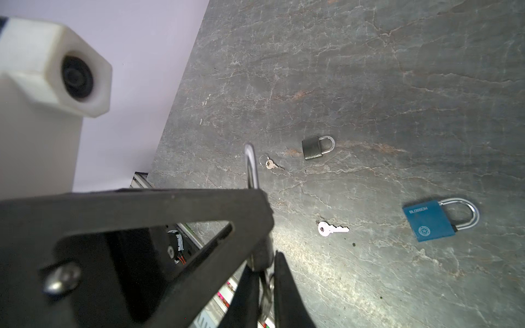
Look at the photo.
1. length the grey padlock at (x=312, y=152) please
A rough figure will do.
2 inches
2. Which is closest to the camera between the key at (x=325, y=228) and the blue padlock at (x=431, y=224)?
The blue padlock
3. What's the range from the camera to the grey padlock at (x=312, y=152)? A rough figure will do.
12 inches
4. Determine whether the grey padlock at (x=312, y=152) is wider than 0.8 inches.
Yes
